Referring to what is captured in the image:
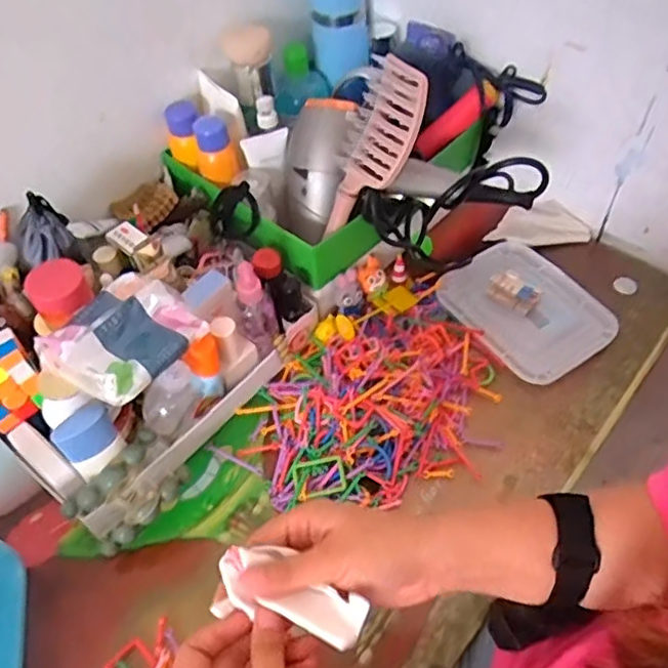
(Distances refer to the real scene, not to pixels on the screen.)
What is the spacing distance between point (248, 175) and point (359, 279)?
16.0 cm

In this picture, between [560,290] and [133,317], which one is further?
[560,290]

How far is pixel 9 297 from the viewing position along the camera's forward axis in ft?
1.872

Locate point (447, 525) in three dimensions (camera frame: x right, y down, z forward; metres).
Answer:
(0.069, 0.116, 0.388)

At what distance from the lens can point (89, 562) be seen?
56.0 centimetres

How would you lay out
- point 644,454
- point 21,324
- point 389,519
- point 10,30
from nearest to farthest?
point 389,519 → point 10,30 → point 21,324 → point 644,454

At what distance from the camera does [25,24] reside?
52.7 cm

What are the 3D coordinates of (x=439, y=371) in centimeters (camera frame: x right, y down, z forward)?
(10.6, 3.8, 64.2)

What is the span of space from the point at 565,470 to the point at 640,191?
0.308m

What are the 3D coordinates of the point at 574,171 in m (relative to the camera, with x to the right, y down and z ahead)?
(0.278, -0.188, 0.738)

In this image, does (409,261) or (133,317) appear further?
(409,261)

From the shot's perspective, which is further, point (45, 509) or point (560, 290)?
point (560, 290)

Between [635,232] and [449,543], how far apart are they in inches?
18.98

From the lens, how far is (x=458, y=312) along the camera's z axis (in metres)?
0.691

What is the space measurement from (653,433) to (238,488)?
0.627m

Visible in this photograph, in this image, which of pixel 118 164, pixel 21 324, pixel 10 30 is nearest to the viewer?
pixel 10 30

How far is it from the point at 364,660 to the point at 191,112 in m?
0.541

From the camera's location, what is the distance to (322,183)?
2.068ft

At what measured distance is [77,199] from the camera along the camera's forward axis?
652 mm

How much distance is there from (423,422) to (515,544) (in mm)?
221

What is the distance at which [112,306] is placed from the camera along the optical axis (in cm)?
53.0

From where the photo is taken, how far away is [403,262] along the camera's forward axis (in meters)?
0.695

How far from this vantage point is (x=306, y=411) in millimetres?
611
